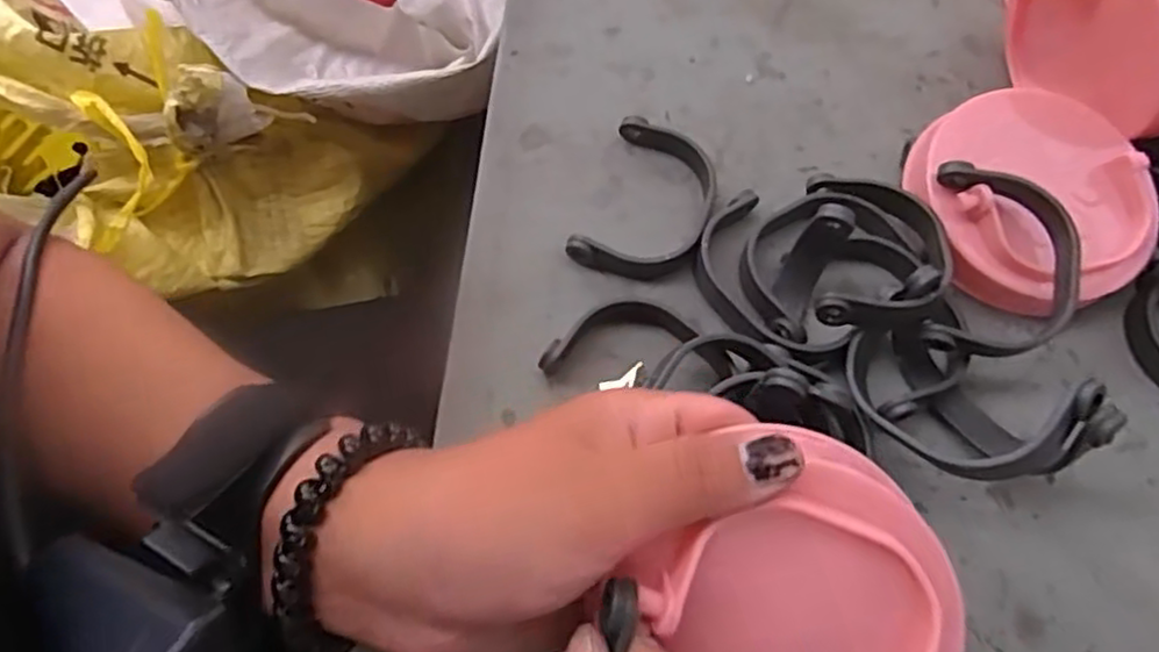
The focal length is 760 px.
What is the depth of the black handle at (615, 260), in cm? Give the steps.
Endpoints: (683, 134), (617, 278)
Physical size ≈ 7.0 cm
Size in pixels = sqrt((683 - 617)^2 + (278 - 134)^2) = 158 px
Depth = focal length * physical size / size in pixels = 760 * 7.0 / 158 = 33.7 cm
